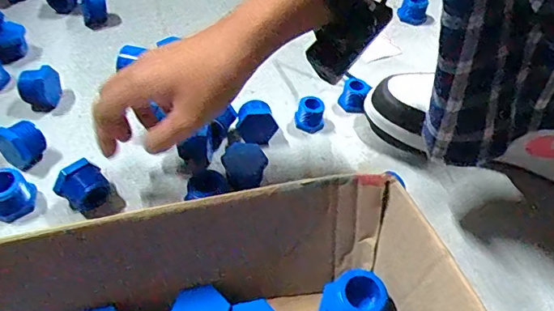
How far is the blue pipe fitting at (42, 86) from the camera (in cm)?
45.8
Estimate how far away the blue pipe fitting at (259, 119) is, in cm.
45.3
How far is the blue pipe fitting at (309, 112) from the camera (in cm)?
47.2
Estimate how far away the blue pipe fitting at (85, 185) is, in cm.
38.0
